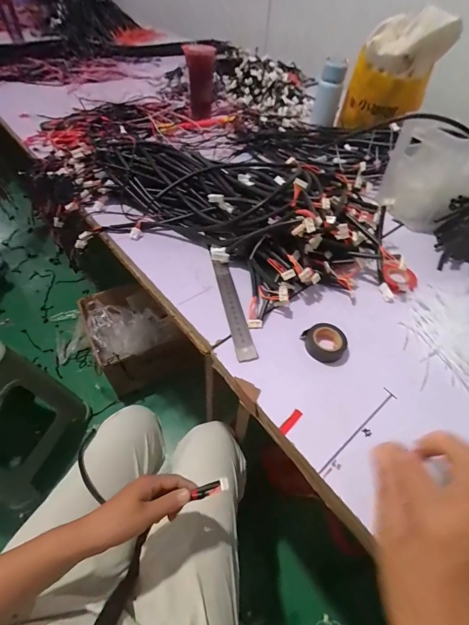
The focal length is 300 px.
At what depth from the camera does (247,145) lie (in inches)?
29.55

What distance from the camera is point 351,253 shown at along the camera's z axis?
46.3 centimetres

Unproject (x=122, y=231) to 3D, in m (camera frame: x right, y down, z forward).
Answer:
(-0.198, -0.143, 0.521)

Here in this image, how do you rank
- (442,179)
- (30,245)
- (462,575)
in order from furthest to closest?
(30,245)
(442,179)
(462,575)

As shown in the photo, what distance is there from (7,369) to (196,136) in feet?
2.49

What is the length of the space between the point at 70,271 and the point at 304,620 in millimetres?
1525

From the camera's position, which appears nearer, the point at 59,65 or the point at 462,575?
the point at 462,575

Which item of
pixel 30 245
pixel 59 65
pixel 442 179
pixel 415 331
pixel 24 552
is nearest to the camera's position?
pixel 24 552

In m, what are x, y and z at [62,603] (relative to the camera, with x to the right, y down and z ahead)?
(-0.210, 0.355, 0.361)

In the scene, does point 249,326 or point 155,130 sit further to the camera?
point 155,130

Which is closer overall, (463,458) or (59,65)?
(463,458)

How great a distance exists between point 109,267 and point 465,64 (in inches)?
54.34

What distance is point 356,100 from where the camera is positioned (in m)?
0.73

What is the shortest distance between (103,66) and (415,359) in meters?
1.27

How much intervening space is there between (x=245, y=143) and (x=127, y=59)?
72.6 centimetres

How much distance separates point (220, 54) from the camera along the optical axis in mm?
1215

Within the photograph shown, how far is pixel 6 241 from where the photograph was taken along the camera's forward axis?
146.5 centimetres

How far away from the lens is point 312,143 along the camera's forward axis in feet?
2.56

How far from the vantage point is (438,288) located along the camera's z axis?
0.47 meters

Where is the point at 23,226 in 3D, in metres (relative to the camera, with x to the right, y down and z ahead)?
(-1.045, -0.424, 1.462)

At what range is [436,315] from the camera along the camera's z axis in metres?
0.43

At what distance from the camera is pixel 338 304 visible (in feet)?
1.45

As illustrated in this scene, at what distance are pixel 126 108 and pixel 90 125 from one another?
163 millimetres
